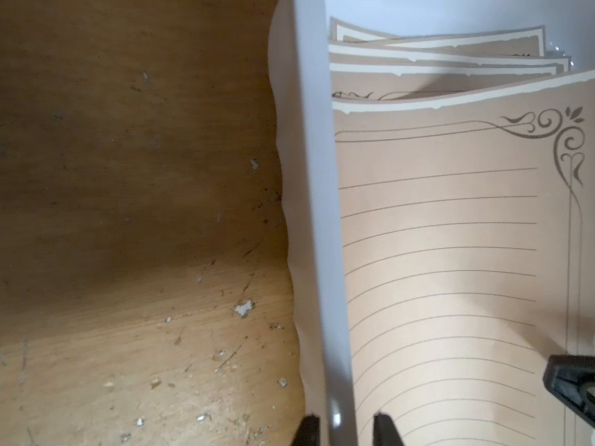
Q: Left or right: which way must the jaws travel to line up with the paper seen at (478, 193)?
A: right
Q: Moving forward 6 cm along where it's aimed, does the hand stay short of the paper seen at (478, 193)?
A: yes
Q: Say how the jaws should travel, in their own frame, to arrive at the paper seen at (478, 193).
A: 7.0 cm right, then 2.5 cm up, then 10.4 cm forward
